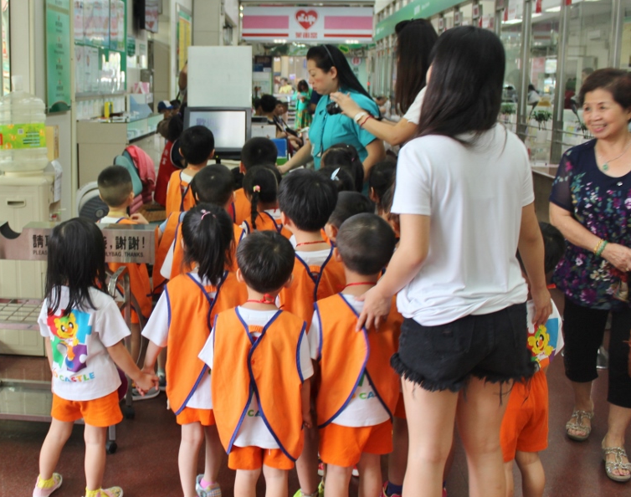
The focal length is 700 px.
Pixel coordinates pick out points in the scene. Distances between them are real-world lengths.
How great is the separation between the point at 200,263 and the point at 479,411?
981 millimetres

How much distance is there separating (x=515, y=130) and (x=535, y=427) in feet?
19.2

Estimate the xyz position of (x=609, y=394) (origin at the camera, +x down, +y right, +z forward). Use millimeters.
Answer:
(588, 1184, 2816)

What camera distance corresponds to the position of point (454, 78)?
1643 mm

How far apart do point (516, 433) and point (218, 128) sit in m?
3.73

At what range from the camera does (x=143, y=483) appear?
257 cm

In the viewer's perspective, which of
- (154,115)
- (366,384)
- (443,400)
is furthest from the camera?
(154,115)

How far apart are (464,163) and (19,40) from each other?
2.97m

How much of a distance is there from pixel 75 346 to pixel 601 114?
2.07 m

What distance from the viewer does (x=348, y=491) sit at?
2.37 metres

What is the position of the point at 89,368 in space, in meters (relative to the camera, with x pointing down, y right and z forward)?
(0.39, -0.73, 2.28)

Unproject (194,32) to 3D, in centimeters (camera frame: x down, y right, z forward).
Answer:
(-428, -239, 1390)

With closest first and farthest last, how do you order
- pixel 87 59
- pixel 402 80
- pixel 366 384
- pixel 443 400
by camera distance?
1. pixel 443 400
2. pixel 366 384
3. pixel 402 80
4. pixel 87 59

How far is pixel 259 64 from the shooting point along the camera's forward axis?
21.7m

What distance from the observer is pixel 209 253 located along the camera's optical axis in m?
2.24

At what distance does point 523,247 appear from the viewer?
1942 mm

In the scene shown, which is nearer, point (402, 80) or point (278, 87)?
point (402, 80)

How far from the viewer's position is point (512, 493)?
2.22m

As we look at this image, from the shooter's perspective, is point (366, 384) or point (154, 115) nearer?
point (366, 384)

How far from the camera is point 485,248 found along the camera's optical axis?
66.8 inches

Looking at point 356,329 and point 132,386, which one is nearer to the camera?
point 356,329

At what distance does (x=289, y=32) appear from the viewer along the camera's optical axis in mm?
20207

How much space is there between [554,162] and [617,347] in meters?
3.85
